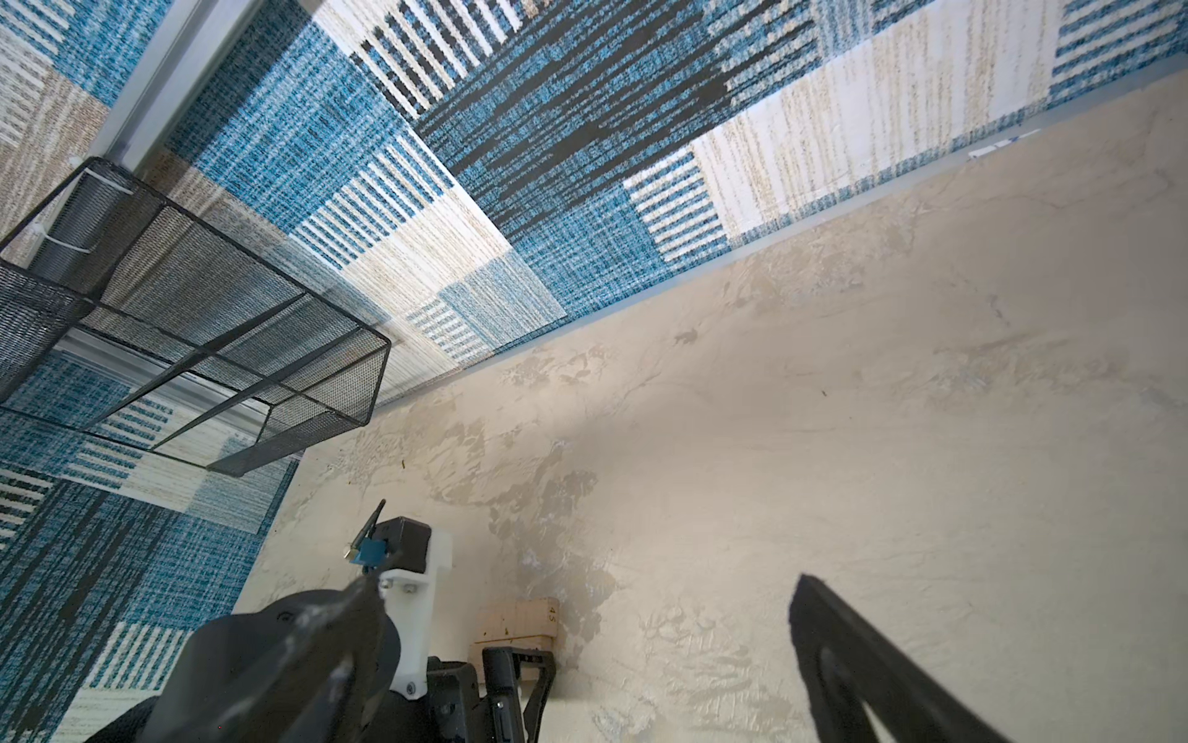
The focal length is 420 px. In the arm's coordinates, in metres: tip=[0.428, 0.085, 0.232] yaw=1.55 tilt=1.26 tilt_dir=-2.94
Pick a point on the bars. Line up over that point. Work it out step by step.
Bars: pixel (517, 618)
Going straight down, the gripper lands at: (797, 695)
Offset right in the image ~ -0.192 m
Offset up in the image ~ 0.056 m
Image right, in the arm's axes = (cos(yaw), sin(yaw)) = (cos(1.55), sin(1.55)) = (0.021, 1.000)
Image up, in the arm's axes = (-sin(yaw), cos(yaw)) = (-1.000, 0.021)
Move = offset right * image right + offset up * image up = -0.192 * (0.021, 1.000) + 0.056 * (-1.000, 0.021) = (-0.060, -0.191) m
Target = tip + move = (0.428, 0.085) + (-0.060, -0.191) = (0.368, -0.106) m
Length of the move = sqrt((-0.060)**2 + (-0.191)**2) = 0.200 m
Lined up already (within 0.02 m)? 0.200 >= 0.02, so no
